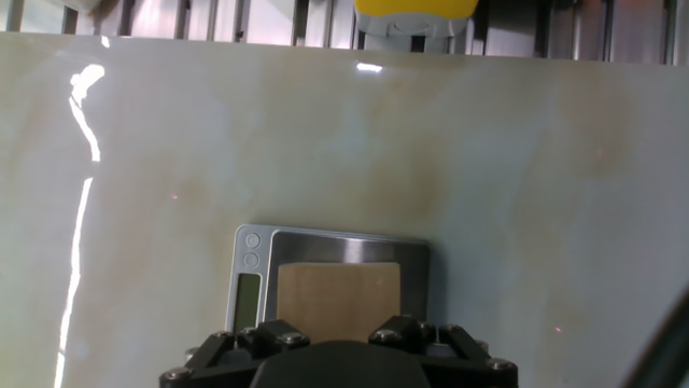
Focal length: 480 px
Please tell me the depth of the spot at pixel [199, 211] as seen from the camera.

32.6 centimeters

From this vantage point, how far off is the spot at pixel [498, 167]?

31.7 centimeters

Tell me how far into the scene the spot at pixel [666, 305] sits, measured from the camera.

30.6 centimeters

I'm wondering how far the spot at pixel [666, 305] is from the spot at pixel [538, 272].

8.1 centimeters

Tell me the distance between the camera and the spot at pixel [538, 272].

31.2 centimeters

